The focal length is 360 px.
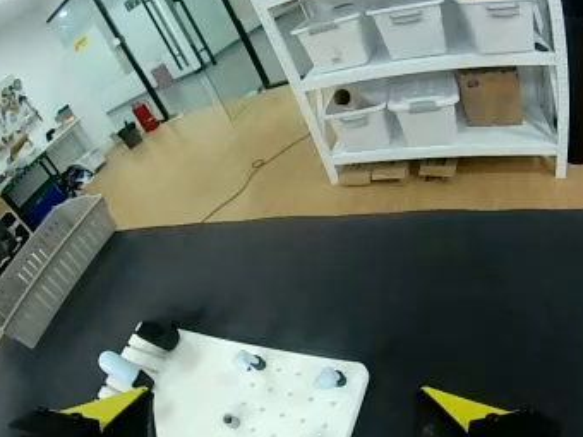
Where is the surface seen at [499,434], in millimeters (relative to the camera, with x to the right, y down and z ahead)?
(47, 47, 61)

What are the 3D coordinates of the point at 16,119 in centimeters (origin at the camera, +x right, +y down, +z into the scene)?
(-330.5, -134.2, 335.6)

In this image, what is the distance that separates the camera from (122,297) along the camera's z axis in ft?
1.647

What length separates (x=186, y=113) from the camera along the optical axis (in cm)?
428.4

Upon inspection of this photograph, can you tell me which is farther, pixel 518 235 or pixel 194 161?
pixel 194 161

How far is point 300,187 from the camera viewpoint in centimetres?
199.0

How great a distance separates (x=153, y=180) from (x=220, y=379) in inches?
115.24

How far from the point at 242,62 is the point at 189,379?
12.213 ft

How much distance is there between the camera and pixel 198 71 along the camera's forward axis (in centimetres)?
386.8

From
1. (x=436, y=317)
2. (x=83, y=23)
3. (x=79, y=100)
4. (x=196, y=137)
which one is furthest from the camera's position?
(x=79, y=100)

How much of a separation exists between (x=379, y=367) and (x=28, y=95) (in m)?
4.967

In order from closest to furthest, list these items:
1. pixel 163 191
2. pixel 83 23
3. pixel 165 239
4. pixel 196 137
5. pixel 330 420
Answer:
pixel 330 420 → pixel 165 239 → pixel 163 191 → pixel 196 137 → pixel 83 23

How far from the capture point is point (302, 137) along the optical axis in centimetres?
245.3

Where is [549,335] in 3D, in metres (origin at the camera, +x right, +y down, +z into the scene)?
(0.213, 0.088, 0.231)

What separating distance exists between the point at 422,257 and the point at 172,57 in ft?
13.877

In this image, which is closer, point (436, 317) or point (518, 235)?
point (436, 317)

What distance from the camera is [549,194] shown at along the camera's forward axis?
1263 millimetres

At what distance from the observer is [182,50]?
369.5cm

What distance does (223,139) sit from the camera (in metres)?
3.025

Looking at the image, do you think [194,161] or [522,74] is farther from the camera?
[194,161]

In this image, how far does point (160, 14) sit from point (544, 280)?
427.0 centimetres

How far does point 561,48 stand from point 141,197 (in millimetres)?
2944

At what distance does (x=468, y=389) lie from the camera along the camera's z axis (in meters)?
0.230
